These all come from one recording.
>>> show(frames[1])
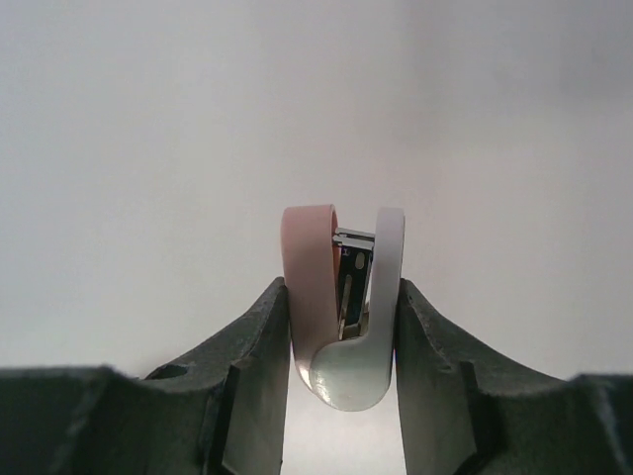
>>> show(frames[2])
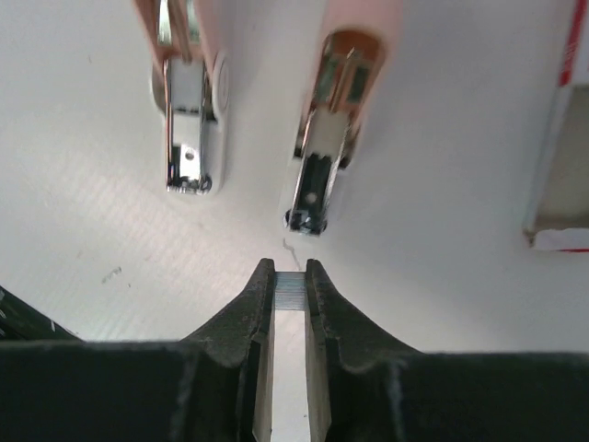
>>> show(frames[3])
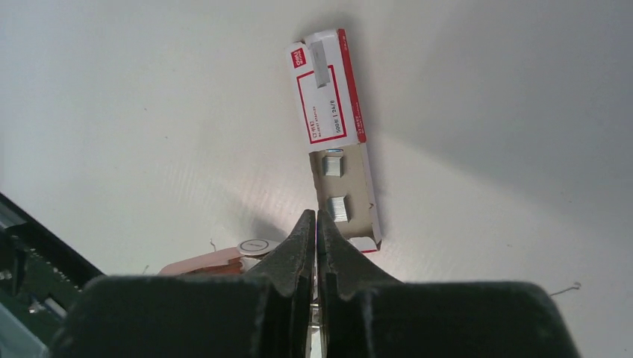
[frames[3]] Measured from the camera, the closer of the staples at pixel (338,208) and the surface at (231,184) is the staples at pixel (338,208).
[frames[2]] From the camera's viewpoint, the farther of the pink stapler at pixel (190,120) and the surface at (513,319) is the surface at (513,319).
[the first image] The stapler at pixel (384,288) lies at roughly twelve centimetres from the camera.
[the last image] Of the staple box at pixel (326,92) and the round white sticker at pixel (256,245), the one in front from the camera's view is the staple box.
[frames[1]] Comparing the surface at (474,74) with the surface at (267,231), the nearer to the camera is the surface at (474,74).
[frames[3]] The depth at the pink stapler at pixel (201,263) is twenty-two centimetres.
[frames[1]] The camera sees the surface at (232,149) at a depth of thirty-one centimetres.
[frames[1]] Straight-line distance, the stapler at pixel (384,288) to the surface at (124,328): thirty centimetres.
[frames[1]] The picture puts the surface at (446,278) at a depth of twenty-five centimetres.
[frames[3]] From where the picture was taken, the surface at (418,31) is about eighteen centimetres away.
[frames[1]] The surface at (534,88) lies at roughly twenty-three centimetres from the camera.
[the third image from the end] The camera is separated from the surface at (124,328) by thirty-six centimetres.
